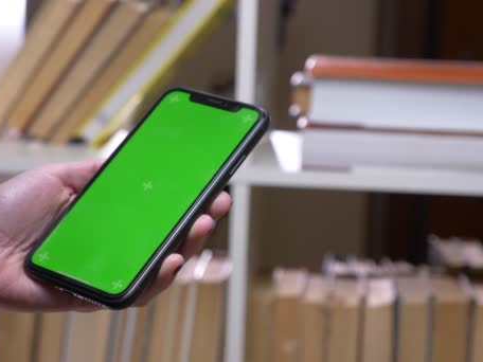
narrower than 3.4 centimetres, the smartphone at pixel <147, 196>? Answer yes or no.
no
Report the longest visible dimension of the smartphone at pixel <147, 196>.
15.2 centimetres
